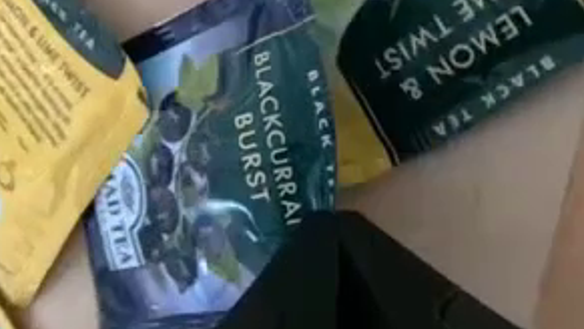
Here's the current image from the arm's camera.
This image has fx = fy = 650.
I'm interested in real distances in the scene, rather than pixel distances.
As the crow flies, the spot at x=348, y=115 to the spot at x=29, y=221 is 85 mm.
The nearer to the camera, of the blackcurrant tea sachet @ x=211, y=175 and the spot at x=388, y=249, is the spot at x=388, y=249.
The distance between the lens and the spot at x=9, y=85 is 156 mm.
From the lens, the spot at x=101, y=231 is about 146 mm away.
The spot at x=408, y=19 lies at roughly 116 mm from the camera.
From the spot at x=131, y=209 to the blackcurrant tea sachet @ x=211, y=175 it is 24 mm.
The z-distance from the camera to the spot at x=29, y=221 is 157 mm.
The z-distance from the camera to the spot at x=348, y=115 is 123 mm.
